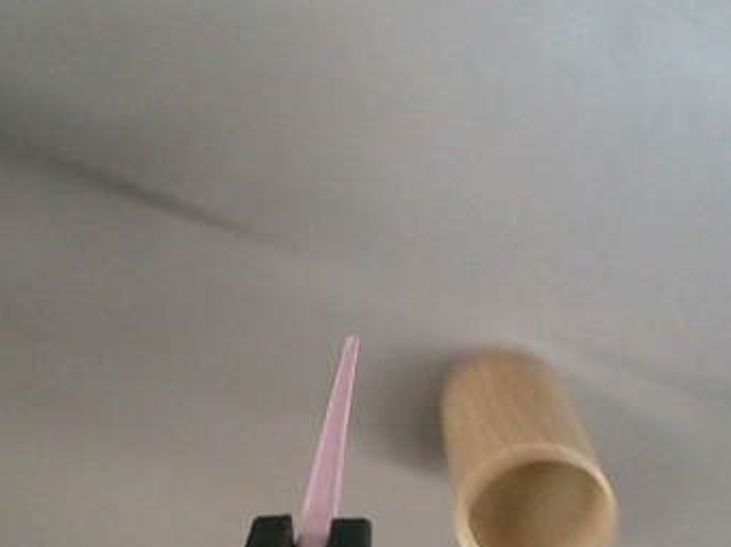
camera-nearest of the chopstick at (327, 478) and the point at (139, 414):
The chopstick at (327, 478)
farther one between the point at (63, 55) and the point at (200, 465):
The point at (200, 465)
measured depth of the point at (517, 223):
20 in
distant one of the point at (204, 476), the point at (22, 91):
The point at (204, 476)
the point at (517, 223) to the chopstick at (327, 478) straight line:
14 in
